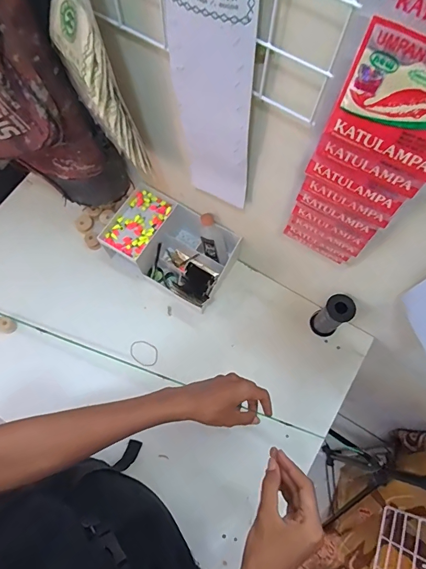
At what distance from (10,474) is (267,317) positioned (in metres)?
0.493

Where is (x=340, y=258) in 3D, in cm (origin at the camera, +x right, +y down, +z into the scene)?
(18.3, -3.8, 54.7)

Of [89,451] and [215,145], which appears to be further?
[215,145]

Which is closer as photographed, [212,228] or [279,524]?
[279,524]

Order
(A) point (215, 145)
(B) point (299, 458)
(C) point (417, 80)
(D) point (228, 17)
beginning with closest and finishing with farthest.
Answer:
(C) point (417, 80) → (D) point (228, 17) → (A) point (215, 145) → (B) point (299, 458)

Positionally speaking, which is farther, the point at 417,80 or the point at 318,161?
the point at 318,161

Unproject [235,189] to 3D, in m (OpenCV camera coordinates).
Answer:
(0.033, -0.139, 0.561)

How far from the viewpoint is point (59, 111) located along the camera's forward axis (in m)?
0.517

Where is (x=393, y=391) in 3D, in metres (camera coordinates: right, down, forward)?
(0.503, 0.296, 1.062)

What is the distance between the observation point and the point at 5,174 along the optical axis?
2.739 feet

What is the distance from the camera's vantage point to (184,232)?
81.0 centimetres

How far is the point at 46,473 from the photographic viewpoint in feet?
1.331

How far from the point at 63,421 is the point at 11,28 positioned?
0.436m

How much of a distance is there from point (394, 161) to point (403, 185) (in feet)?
0.104

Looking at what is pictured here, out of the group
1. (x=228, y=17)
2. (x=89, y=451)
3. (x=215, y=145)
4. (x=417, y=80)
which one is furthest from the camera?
(x=215, y=145)

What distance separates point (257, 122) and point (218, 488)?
0.589 m

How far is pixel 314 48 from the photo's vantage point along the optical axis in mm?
328

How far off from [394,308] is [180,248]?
16.51 inches

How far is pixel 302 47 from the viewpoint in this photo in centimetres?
33.2

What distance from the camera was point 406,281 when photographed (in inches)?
21.00

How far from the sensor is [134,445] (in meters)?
0.676

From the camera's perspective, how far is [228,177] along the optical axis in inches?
21.18

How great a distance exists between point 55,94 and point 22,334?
472 mm
